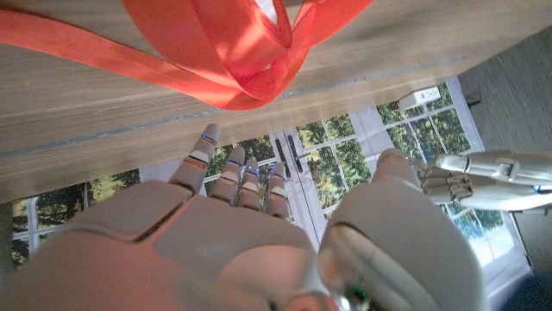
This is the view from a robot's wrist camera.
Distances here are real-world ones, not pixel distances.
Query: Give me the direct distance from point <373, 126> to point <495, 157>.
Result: The distance separating point <373, 126> and point <495, 157> is roughly 50.2cm.
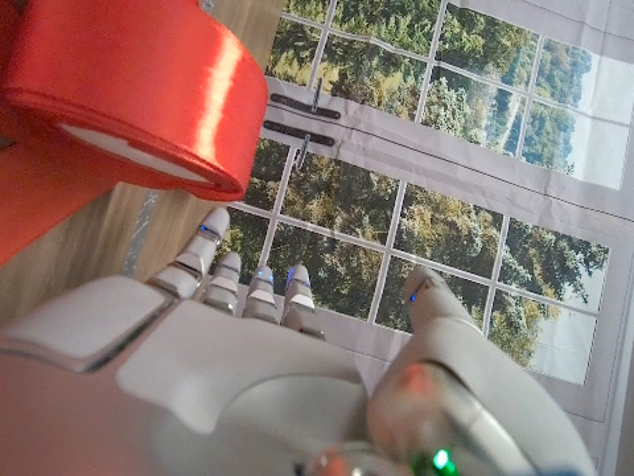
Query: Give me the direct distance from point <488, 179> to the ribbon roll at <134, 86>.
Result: The distance separating point <488, 179> and the ribbon roll at <134, 86> is roughly 58.0cm.
